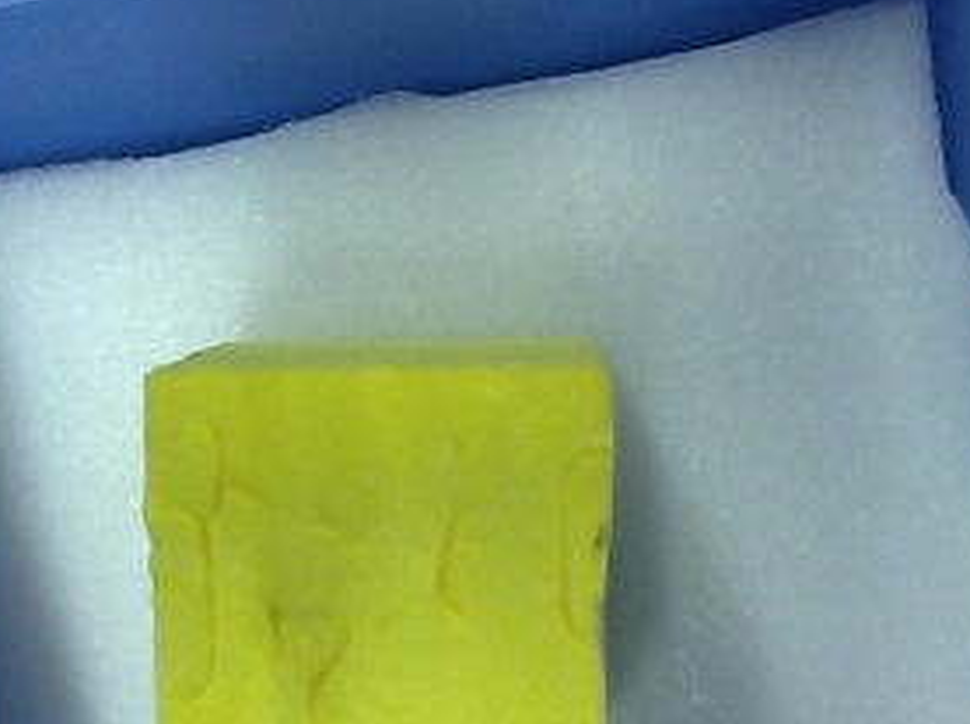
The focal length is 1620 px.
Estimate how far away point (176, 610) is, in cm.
20.6
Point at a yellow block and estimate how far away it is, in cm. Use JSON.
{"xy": [376, 606], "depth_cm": 20.5}
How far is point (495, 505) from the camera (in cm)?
20.5
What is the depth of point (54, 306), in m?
0.260
